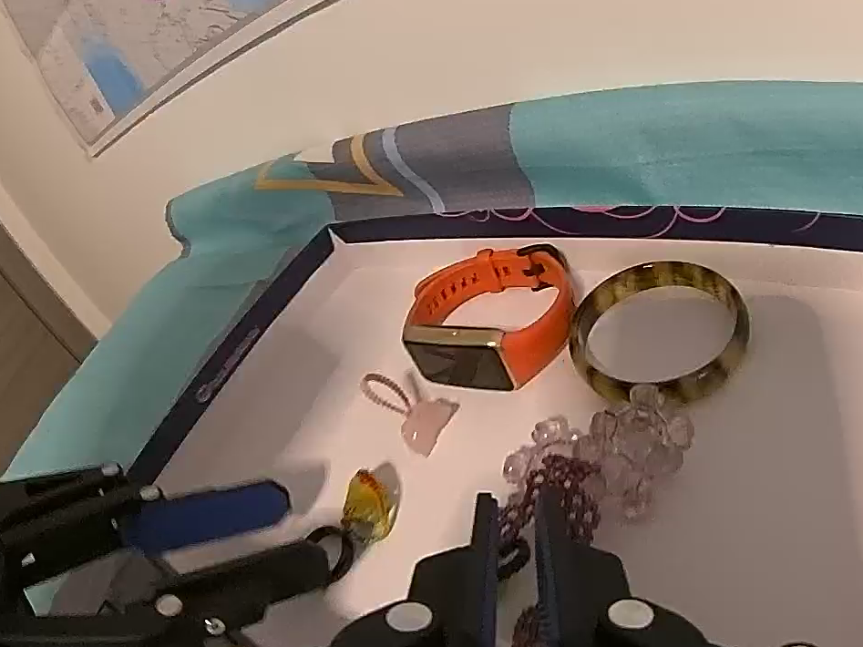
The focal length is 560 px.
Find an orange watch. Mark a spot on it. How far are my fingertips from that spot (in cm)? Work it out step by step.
Where the fingertips would meet: pixel (512, 526), depth ≈ 12.9 cm
Orange watch: pixel (452, 355), depth ≈ 19.4 cm
Ahead = object depth - fingertip depth = 19.4 - 12.9 = 6.5 cm
Right of the fingertips ≈ -2.0 cm
Down from the fingertips ≈ -4.2 cm
Straight-line distance = √(ahead² + right² + down²) = √(6.5² + (-2.0)² + (-4.2)²) = 8.0 cm
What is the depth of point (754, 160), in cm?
21.8
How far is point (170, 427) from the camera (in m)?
0.224
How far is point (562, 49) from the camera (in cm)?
24.2
